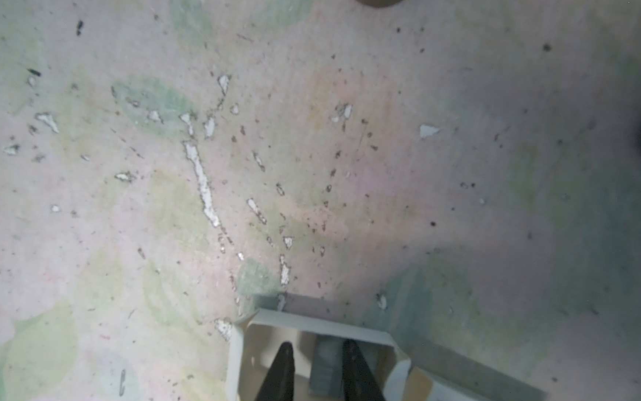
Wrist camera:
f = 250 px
From the lens, the surface at 69,331 is about 10.8 centimetres away.
The surface at 504,351 lies at roughly 9.7 centimetres from the camera.
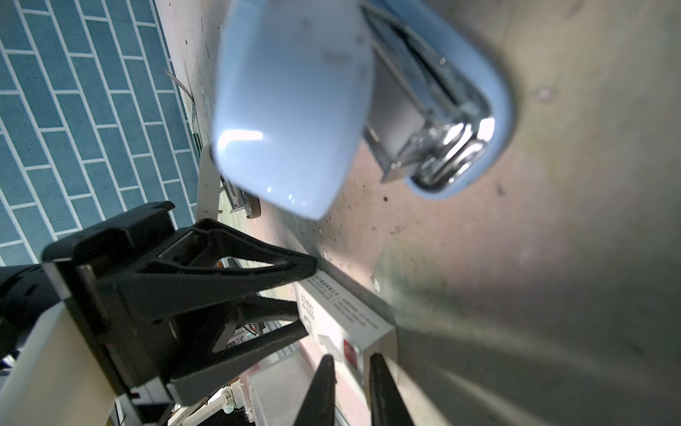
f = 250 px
From the lens, the surface at 409,203 is about 7.2 centimetres away.
The surface at 72,122 lies at roughly 53.3 centimetres from the camera.
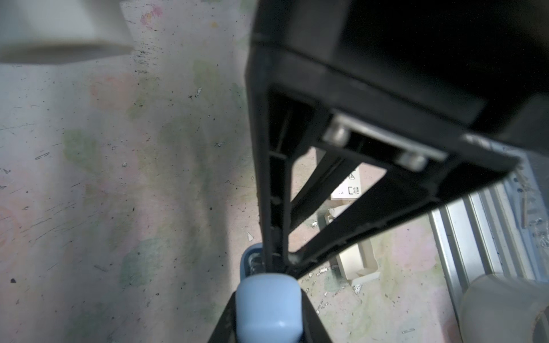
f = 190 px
From the lens, the surface at 169,324 is about 16.4 centimetres away.
The surface at 214,91 lies at roughly 20.5 centimetres from the camera.
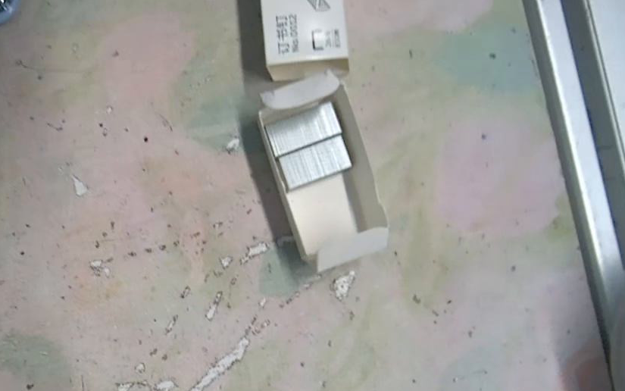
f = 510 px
From the lens, the surface at 601,111 is about 24.7 centimetres away.
The surface at 427,120 lies at roughly 23.0 centimetres from the camera.
